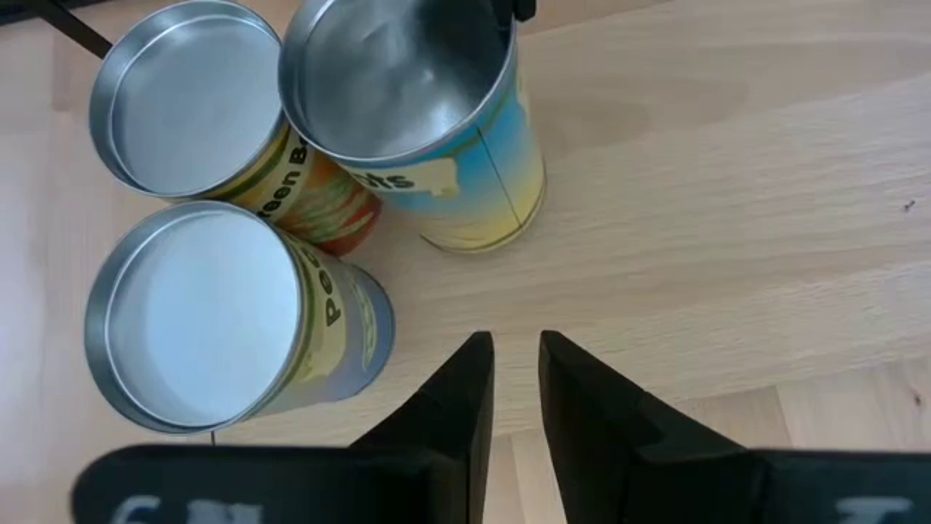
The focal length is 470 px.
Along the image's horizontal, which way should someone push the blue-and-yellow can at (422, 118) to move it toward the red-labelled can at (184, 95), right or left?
left

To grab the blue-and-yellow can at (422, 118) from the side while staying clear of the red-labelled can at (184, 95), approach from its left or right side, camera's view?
right

